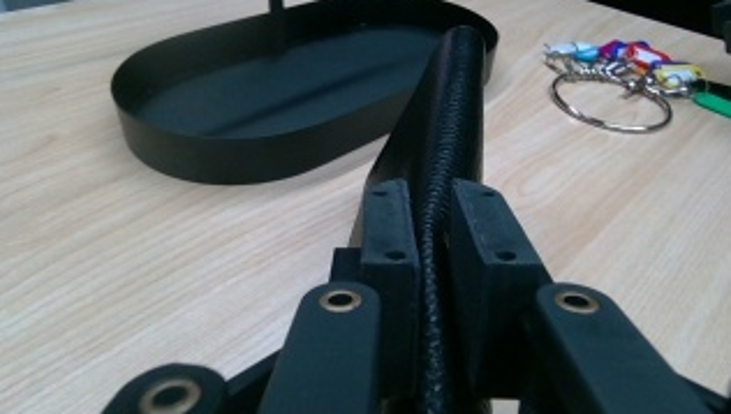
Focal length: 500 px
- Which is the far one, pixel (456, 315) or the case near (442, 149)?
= case near (442, 149)
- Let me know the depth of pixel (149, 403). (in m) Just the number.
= 0.057
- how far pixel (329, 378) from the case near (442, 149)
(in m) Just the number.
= 0.114
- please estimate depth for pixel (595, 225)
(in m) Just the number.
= 0.263
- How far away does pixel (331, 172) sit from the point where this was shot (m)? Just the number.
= 0.288
